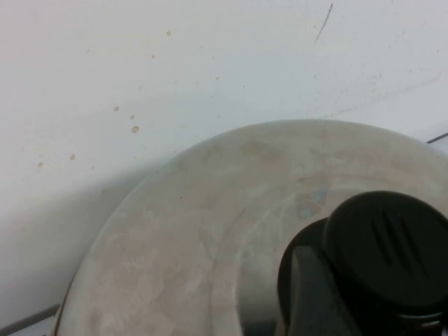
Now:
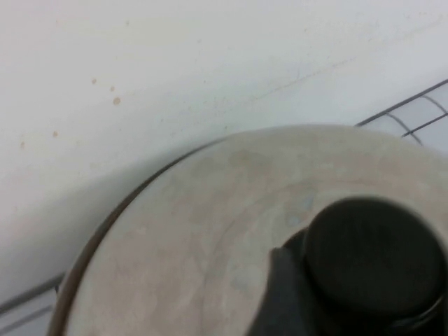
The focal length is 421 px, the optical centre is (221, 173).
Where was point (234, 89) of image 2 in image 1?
[249, 121]
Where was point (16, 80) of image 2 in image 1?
[45, 95]
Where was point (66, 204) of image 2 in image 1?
[76, 225]
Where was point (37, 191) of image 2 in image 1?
[50, 209]
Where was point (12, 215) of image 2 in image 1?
[23, 233]
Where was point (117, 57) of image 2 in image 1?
[143, 80]
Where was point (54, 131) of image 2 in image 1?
[75, 149]
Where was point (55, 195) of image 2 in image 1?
[67, 215]
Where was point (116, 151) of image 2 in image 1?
[131, 174]
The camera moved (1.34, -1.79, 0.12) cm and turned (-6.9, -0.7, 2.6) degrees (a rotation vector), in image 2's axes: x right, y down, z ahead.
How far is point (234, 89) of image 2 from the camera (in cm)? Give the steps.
In image 1: (249, 121)
Lens distortion: small
Corrected for the turn = (249, 121) rotated by (6.9, 0.7, -2.6) degrees = (251, 67)
Disparity in y = 67 − 89 = -22 px
Pixels from centre = 67 − 173 = -106 px
Depth = (focal length × move down − pixels from centre × move ahead) ÷ disparity = (421 × (-1.79) − (-106) × 0.12) ÷ (-22) = (-753.59 − (-12.72)) ÷ (-22) = -740.87 ÷ (-22) = 33.7 cm
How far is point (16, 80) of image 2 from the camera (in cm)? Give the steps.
In image 1: (45, 95)
Lens distortion: small
Corrected for the turn = (45, 95) rotated by (6.9, 0.7, -2.6) degrees = (41, 50)
Disparity in y = 50 − 80 = -30 px
Pixels from centre = 50 − 173 = -123 px
Depth = (focal length × move down − pixels from centre × move ahead) ÷ disparity = (421 × (-1.79) − (-123) × 0.12) ÷ (-30) = (-753.59 − (-14.76)) ÷ (-30) = -738.83 ÷ (-30) = 24.6 cm
